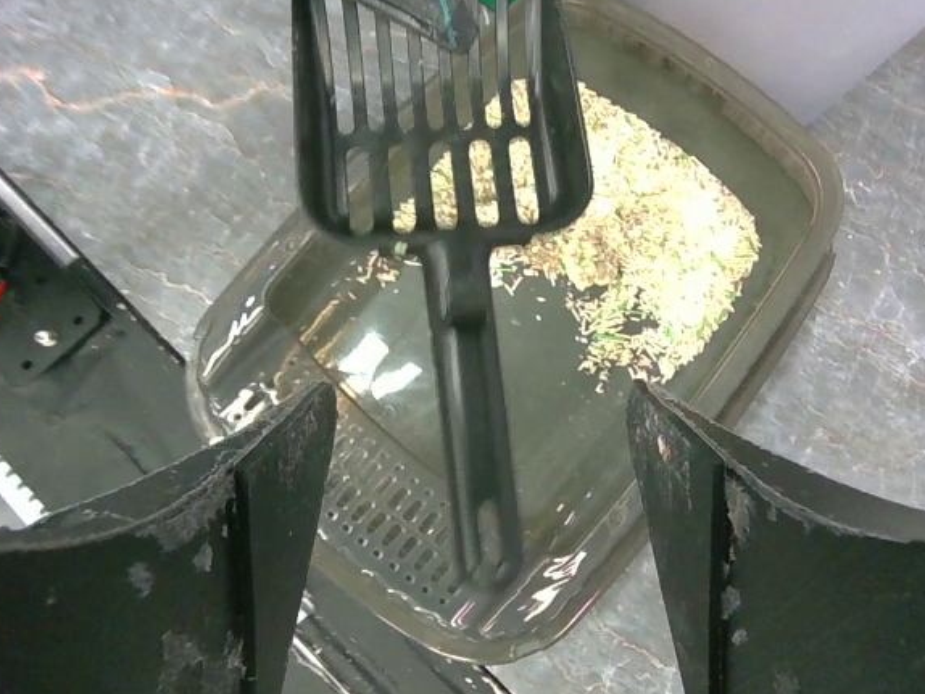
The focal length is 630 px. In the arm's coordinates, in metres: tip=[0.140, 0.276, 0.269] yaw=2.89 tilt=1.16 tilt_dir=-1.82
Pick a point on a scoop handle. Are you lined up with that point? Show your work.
Scoop handle: pixel (471, 393)
Going straight down, the gripper lands at: (480, 422)
Error right in the picture ≈ -0.002 m
Error up in the picture ≈ 0.009 m
Picture right, in the arm's axes = (cos(yaw), sin(yaw)) = (cos(2.89), sin(2.89)) = (-0.969, 0.249)
Picture up, in the arm's axes = (-sin(yaw), cos(yaw)) = (-0.249, -0.969)
Move = error right · picture right + error up · picture up = -0.002 · (-0.969, 0.249) + 0.009 · (-0.249, -0.969) = (0.000, -0.009) m
Target = tip + move = (0.140, 0.276) + (0.000, -0.009) = (0.140, 0.267) m
Distance to move = √(0.000² + (-0.009)²) = 0.009 m
Lined up (within 0.02 m)? 0.009 < 0.02, so yes
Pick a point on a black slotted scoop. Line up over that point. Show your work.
Black slotted scoop: pixel (521, 53)
Going straight down, the gripper lands at: (480, 422)
Error right in the picture ≈ 0.017 m
Error up in the picture ≈ 0.146 m
Picture right, in the arm's axes = (cos(yaw), sin(yaw)) = (cos(2.89), sin(2.89)) = (-0.969, 0.249)
Picture up, in the arm's axes = (-sin(yaw), cos(yaw)) = (-0.249, -0.969)
Move = error right · picture right + error up · picture up = 0.017 · (-0.969, 0.249) + 0.146 · (-0.249, -0.969) = (-0.053, -0.137) m
Target = tip + move = (0.140, 0.276) + (-0.053, -0.137) = (0.087, 0.139) m
Distance to move = √((-0.053)² + (-0.137)²) = 0.147 m
Lined up to begin with (within 0.02 m)? 0.147 ≥ 0.02, so no
